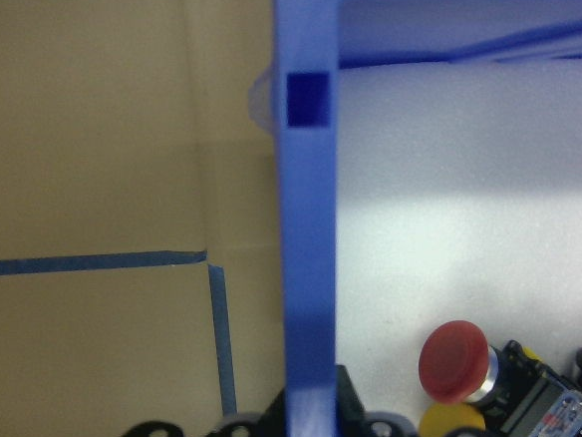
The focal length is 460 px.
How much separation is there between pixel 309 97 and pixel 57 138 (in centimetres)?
23.6

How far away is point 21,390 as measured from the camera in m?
0.310

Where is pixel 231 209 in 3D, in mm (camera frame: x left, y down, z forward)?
(38, -6, 296)

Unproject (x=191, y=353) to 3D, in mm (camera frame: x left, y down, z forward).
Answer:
(68, 93, 313)

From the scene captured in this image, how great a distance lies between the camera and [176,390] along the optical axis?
0.318 meters

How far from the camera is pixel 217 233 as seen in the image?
29.9 centimetres

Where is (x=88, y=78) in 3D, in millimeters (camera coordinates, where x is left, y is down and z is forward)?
(121, -84, 274)

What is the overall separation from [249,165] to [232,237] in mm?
49

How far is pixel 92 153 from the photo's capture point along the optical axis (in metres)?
0.283

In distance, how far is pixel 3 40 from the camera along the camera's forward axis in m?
0.267

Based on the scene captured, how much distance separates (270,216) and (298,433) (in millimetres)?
195

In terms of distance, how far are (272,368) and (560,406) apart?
0.569 feet

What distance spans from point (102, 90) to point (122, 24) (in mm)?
40

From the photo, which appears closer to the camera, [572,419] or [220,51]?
[572,419]

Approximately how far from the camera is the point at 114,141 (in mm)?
282

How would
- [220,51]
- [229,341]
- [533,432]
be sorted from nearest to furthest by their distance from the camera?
[533,432] → [220,51] → [229,341]

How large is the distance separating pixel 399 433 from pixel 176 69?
0.238 metres

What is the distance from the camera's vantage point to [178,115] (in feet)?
0.926

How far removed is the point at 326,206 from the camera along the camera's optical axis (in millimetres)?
100

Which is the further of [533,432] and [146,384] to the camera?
[146,384]

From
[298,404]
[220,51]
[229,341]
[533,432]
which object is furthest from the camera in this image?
[229,341]

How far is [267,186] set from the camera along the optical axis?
0.968ft
